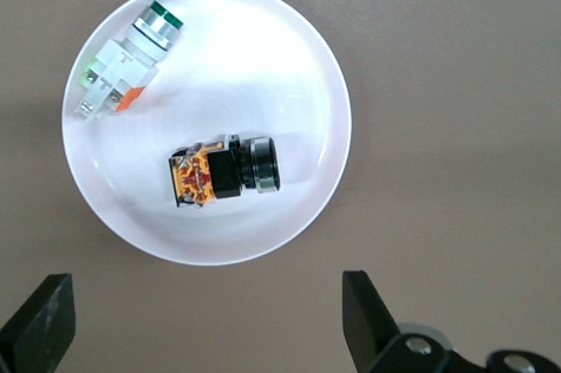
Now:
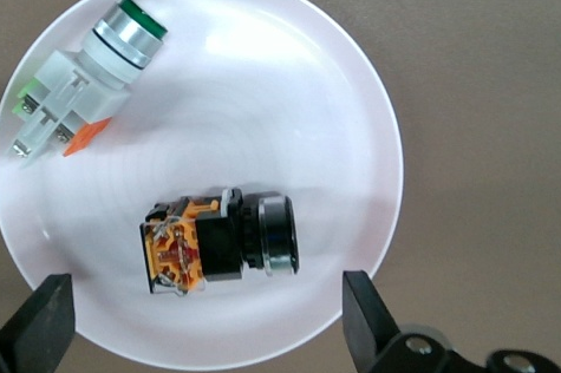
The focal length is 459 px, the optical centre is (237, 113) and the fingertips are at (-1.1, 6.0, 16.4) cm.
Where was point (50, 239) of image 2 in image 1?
[104, 175]
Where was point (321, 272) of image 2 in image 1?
[297, 193]
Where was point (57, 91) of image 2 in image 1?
[111, 66]
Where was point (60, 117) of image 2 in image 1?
[113, 84]
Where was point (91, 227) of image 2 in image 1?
[132, 167]
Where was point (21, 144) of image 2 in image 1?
[87, 103]
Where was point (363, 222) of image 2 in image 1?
[325, 155]
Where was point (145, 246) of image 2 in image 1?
[173, 173]
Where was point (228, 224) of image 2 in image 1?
[230, 155]
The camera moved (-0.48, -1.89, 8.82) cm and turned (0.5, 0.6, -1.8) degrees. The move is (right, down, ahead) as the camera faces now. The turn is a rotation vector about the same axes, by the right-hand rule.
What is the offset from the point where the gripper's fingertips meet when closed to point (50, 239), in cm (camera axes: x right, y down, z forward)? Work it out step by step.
Same point in image 1: (104, 175)
Lens distortion: small
With the camera's turn undone = (104, 175) rotated by (-0.5, -0.6, 1.8) degrees = (97, 175)
Parallax in y = 175 - 239 = -64 px
Pixels from centre = 175 - 113 = 62 px
Depth = (focal length · move down - pixels from centre · move ahead) / parallax = (459 · (-1.89) - 62 · 8.82) / (-64) = (-867.51 - 546.84) / (-64) = -1414.35 / (-64) = 22.1 cm
Right of the camera = (x - centre x) · depth / focal length = (50 - 237) · 22.1 / 459 = -9.0 cm
Down from the camera = (y - centre y) · depth / focal length = (239 - 113) · 22.1 / 459 = 6.1 cm
Offset = (right, down, depth) - fingertips = (-9.0, 6.1, 22.1) - (-1.1, 6.0, 16.4) = (-7.9, 0.1, 5.7) cm
Would closing now pinch that exact spot? no
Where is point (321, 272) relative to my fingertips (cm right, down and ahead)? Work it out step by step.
Same point in image 1: (297, 193)
Lens distortion: small
With the camera's turn undone = (297, 193) rotated by (-0.5, -0.6, 1.8) degrees = (290, 199)
Parallax in y = 199 - 272 = -73 px
Pixels from centre = 199 - 113 = 86 px
Depth = (focal length · move down - pixels from centre · move ahead) / parallax = (459 · (-1.89) - 86 · 8.82) / (-73) = (-867.51 - 758.52) / (-73) = -1626.03 / (-73) = 22.3 cm
Right of the camera = (x - centre x) · depth / focal length = (321 - 237) · 22.3 / 459 = 4.1 cm
Down from the camera = (y - centre y) · depth / focal length = (272 - 113) · 22.3 / 459 = 7.7 cm
Offset = (right, down, depth) - fingertips = (4.1, 7.7, 22.3) - (-1.1, 6.0, 16.4) = (5.2, 1.7, 5.9) cm
Would closing now pinch that exact spot? no
